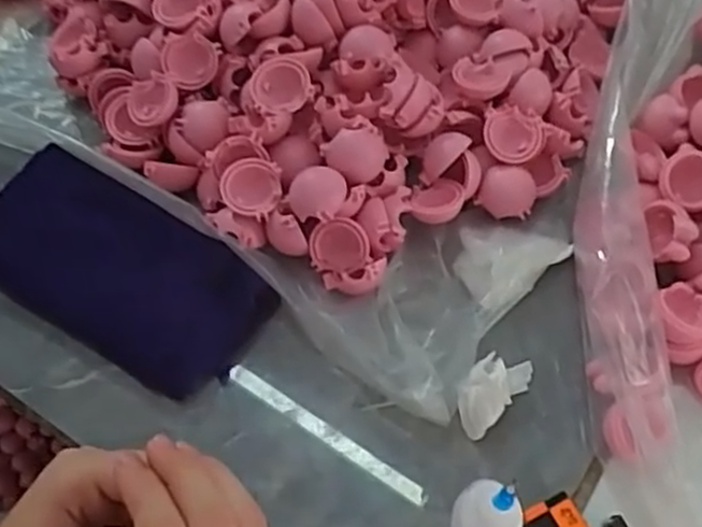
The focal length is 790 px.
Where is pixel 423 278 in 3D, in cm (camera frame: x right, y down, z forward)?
(3.7, 0.8, 40.7)

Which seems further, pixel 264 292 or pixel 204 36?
pixel 204 36

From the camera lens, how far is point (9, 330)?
1.281ft

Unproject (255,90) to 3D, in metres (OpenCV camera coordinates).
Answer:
(-0.048, -0.086, 0.396)

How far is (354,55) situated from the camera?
1.333 ft

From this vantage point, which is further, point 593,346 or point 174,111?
point 174,111

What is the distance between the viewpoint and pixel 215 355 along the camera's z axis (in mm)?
377

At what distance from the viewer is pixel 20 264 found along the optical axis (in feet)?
1.313

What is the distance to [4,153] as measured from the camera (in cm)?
43.9

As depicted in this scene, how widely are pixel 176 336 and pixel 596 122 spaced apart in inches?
9.74

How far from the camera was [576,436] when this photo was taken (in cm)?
36.6

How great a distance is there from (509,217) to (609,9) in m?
0.143

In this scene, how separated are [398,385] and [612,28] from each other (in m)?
0.245

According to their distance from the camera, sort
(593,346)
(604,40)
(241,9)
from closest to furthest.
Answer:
1. (593,346)
2. (241,9)
3. (604,40)

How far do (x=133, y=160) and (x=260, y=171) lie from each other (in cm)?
7.1

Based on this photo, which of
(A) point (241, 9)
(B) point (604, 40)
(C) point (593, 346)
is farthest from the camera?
(B) point (604, 40)

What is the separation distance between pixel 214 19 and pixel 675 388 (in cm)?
29.5

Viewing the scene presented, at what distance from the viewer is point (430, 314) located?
0.388 m

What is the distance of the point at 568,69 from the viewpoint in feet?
1.424

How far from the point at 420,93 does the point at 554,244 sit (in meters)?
0.101

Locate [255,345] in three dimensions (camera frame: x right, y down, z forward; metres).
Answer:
(-0.046, 0.040, 0.382)

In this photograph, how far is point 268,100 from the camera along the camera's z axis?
15.60 inches

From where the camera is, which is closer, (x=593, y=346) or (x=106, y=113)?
(x=593, y=346)
